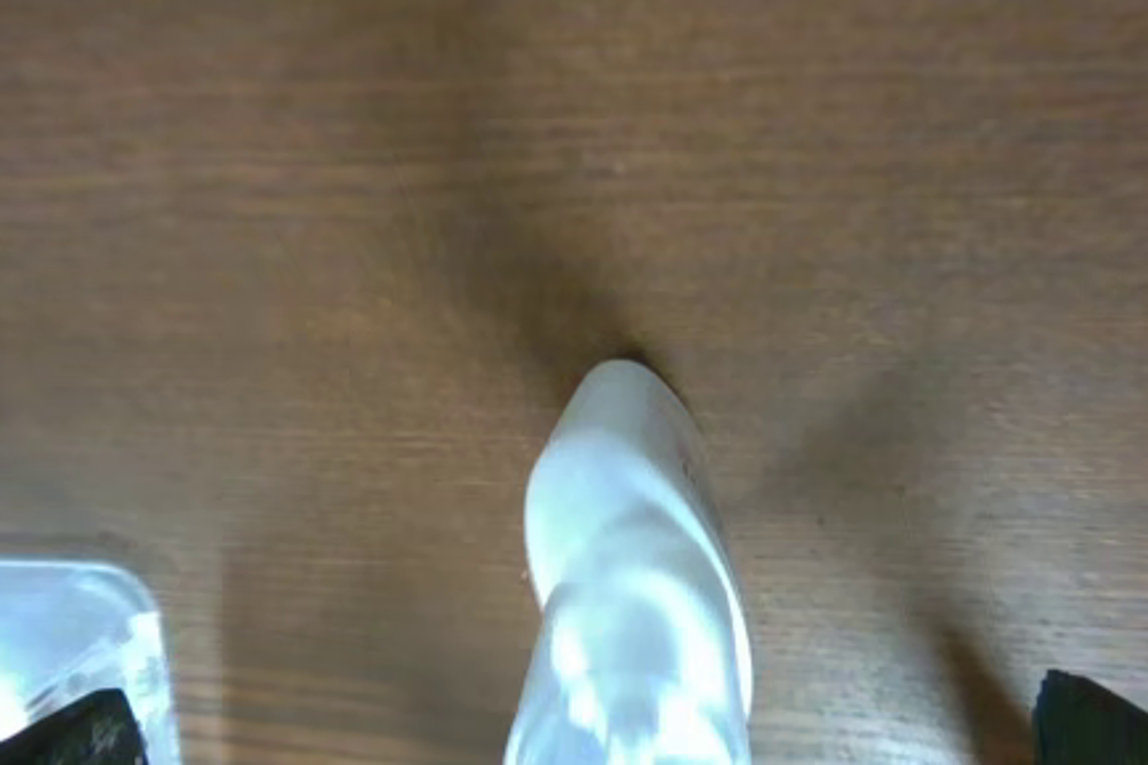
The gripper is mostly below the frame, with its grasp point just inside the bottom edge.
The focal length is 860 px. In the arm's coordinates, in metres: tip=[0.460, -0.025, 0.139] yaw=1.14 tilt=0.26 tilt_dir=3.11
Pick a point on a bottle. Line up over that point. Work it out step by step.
Bottle: at (628, 742)
Where the gripper would land: (573, 627)
Error right in the image ~ 0.008 m
Error up in the image ~ -0.015 m
Image right, in the arm's axes = (cos(yaw), sin(yaw)) = (cos(1.14), sin(1.14)) = (0.418, 0.909)
Image up, in the arm's axes = (-sin(yaw), cos(yaw)) = (-0.909, 0.418)
Move = error right * image right + error up * image up = 0.008 * (0.418, 0.909) + (-0.015) * (-0.909, 0.418) = (0.017, 0.001) m
New position = tip + move = (0.460, -0.025) + (0.017, 0.001) = (0.477, -0.024) m
Distance to move = sqrt(0.017**2 + 0.001**2) = 0.017 m
Lined up to begin with (within 0.02 m)? 0.017 < 0.02, so yes
